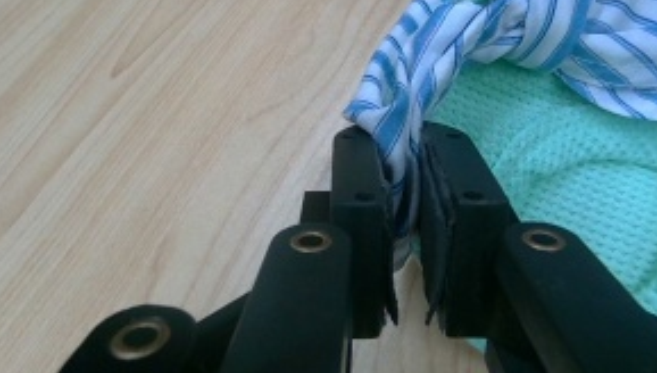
Operator: Judge whether the table located at (107, 105) lies more than 0.1 m away from the camera. Answer in JSON.
Robot: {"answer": true}
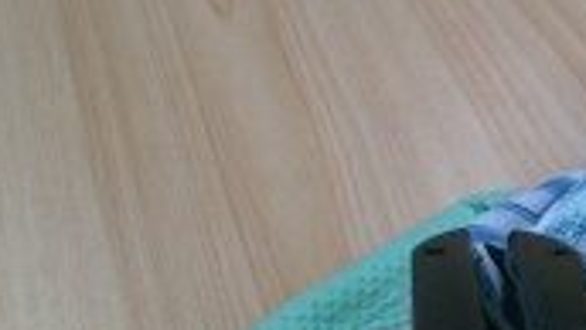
Operator: Judge whether the spot at pixel (93, 147) lies more than 0.41 m away from the camera. Answer in JSON.
Robot: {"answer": false}
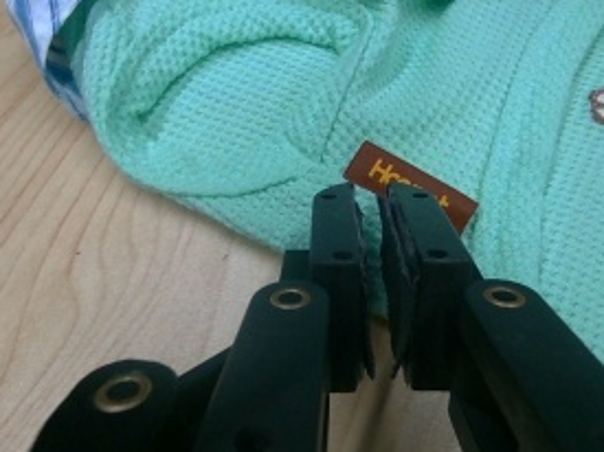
Operator: Judge whether the spot at pixel (3, 336) lies more than 0.2 m away from the camera. Answer in JSON.
Robot: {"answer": false}
